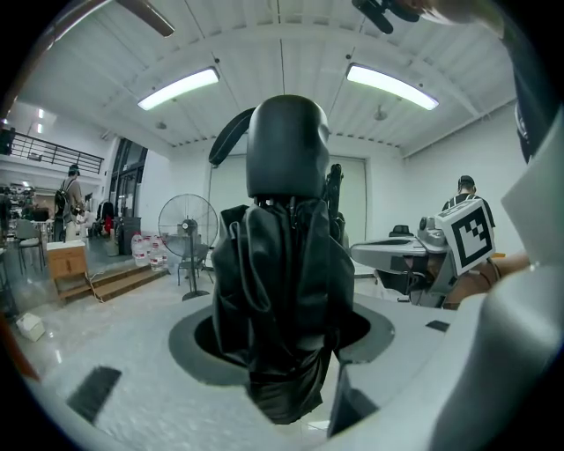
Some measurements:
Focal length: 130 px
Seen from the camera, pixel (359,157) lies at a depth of 252 cm.
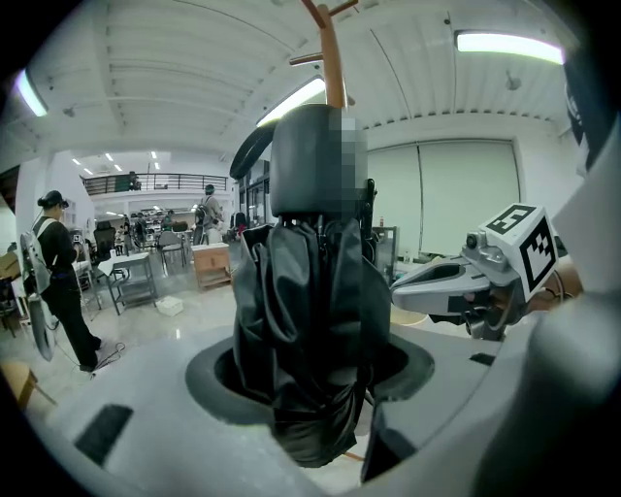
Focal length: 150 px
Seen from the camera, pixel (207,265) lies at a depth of 215 cm.
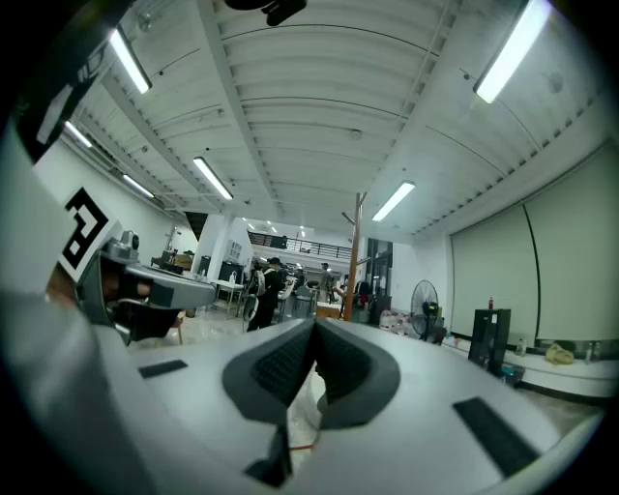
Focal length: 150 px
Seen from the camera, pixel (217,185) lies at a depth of 230 cm.
